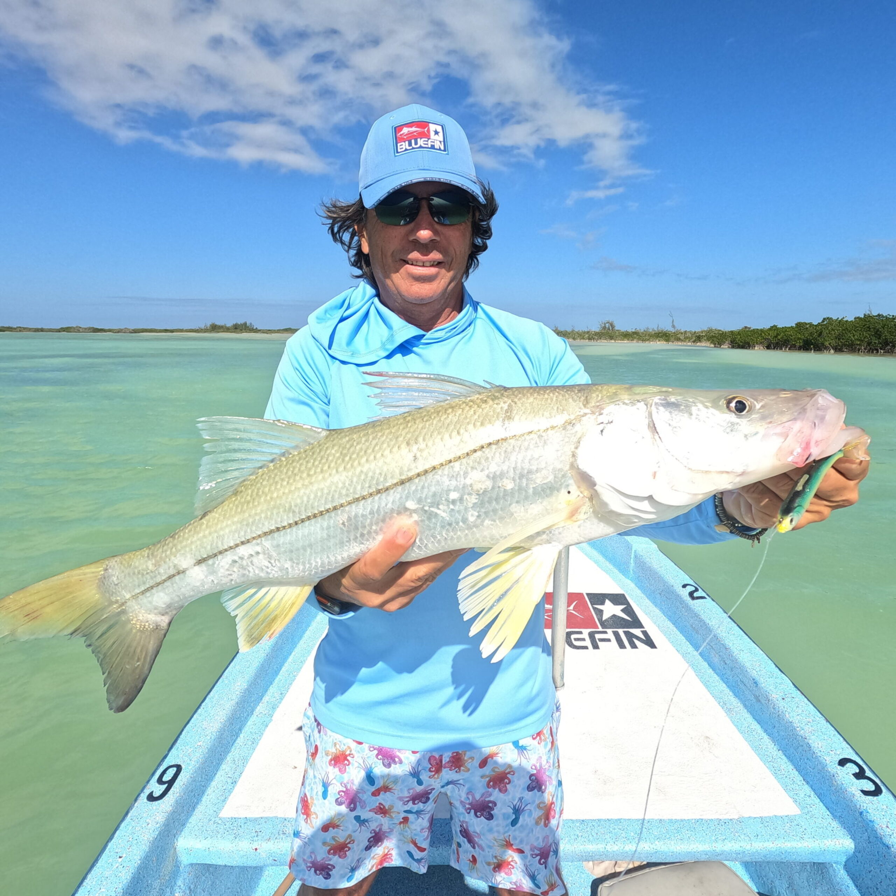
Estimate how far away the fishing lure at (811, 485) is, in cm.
68.5
